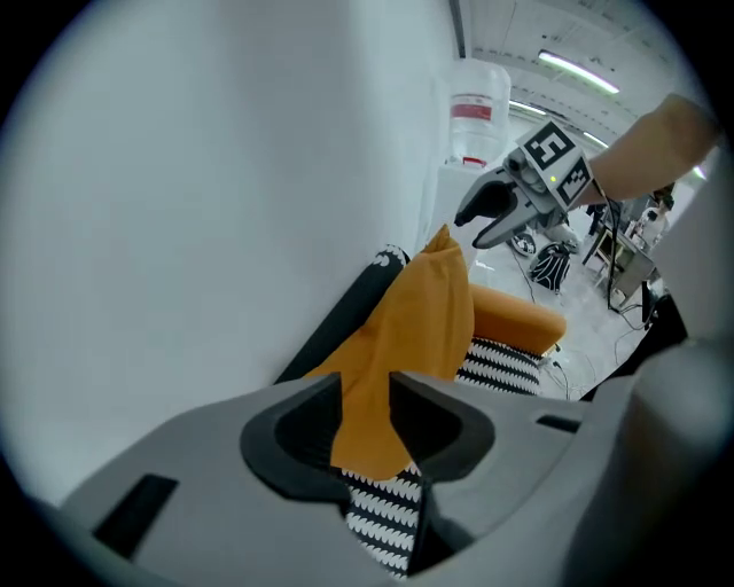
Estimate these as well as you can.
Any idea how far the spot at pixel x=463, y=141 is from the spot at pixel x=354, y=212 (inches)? 28.3 inches
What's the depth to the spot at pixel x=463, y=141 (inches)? 21.9 inches
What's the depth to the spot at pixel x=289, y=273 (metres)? 0.224 metres
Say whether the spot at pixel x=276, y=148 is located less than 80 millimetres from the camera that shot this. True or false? false
